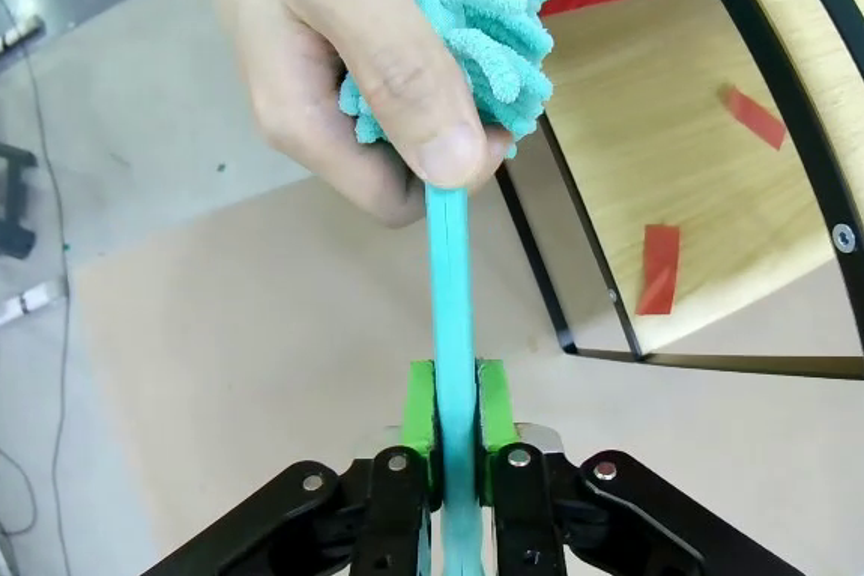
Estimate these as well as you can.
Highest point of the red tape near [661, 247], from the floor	16.3 centimeters
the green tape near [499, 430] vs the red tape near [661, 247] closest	The green tape
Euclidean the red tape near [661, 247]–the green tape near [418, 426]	20.4 centimeters
